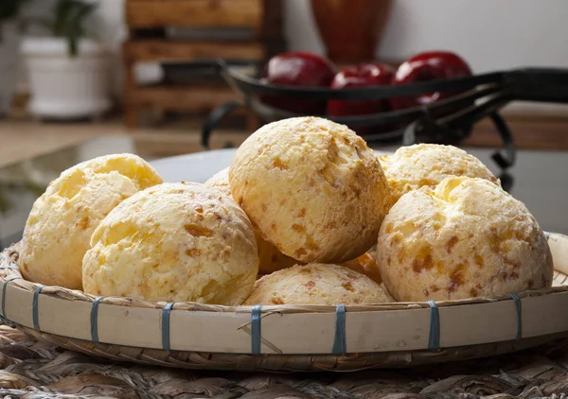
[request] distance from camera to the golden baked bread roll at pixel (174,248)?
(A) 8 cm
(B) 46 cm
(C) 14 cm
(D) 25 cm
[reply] (B) 46 cm
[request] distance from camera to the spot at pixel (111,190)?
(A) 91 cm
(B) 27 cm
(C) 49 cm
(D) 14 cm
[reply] (C) 49 cm
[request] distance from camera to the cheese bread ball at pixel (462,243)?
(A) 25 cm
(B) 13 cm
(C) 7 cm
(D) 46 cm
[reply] (D) 46 cm
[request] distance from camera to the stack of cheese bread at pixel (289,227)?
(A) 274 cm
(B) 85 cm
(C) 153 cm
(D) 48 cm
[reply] (D) 48 cm
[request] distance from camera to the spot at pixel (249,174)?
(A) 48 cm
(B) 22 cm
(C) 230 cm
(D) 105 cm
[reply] (A) 48 cm
